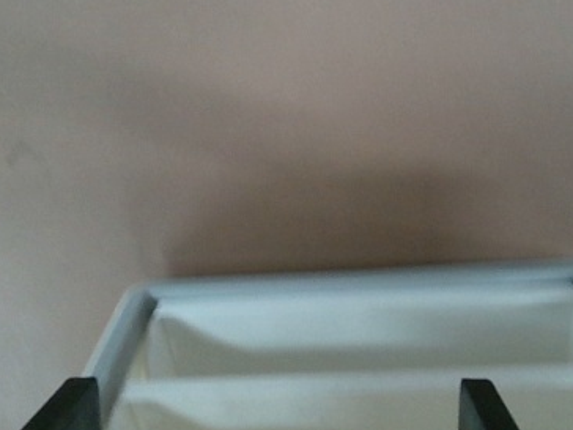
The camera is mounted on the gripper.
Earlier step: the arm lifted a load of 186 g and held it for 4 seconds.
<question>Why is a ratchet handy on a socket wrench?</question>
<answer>It lets you keep turning a bolt by swinging the handle back and forth without taking the socket off.</answer>
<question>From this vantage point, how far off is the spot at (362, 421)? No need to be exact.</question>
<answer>31 centimeters</answer>
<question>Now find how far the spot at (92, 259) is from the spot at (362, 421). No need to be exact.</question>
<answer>20 centimeters</answer>
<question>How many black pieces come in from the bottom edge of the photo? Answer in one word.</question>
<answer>Two</answer>
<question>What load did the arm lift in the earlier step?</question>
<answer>The arm lifted a load of 186 g.</answer>
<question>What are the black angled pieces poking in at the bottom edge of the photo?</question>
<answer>Gripper fingers</answer>
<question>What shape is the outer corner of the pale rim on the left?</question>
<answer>The corner is slightly rounded.</answer>
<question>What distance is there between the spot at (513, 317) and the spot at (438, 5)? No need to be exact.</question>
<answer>18 centimeters</answer>
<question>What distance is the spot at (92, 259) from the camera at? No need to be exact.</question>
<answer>40 centimeters</answer>
